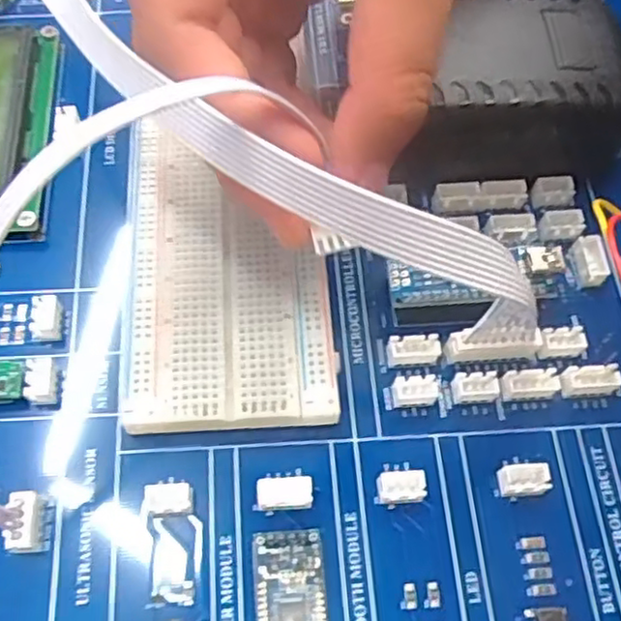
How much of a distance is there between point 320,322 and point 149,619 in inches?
3.31

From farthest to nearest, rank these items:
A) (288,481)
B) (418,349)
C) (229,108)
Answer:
1. (418,349)
2. (288,481)
3. (229,108)

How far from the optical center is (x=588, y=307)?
0.195 metres

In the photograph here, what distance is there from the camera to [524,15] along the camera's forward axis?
0.641 ft

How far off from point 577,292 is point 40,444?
15.4 centimetres

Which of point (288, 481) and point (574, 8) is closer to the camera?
point (288, 481)

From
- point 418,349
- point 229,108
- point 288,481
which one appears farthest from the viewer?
point 418,349

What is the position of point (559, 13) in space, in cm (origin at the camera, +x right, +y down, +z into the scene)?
(7.0, -8.3, 19.6)

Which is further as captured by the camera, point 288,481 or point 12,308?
point 12,308

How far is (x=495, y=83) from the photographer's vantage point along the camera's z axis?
0.183 meters

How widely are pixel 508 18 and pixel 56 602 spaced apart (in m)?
0.194

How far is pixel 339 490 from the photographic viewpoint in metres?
0.170

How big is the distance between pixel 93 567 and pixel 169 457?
0.032 m

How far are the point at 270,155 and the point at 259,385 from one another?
0.202 feet

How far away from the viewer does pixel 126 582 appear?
0.518ft

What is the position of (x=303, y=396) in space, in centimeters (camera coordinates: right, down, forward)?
(-0.2, 2.2, 17.0)

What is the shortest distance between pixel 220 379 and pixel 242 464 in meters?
0.023

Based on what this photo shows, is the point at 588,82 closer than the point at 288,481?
No

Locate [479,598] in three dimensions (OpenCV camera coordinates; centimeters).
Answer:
(4.0, 6.8, 16.1)

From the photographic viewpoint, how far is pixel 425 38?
14.8cm

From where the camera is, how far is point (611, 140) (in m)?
0.199

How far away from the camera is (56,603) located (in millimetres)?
155

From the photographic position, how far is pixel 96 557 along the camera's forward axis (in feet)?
0.525
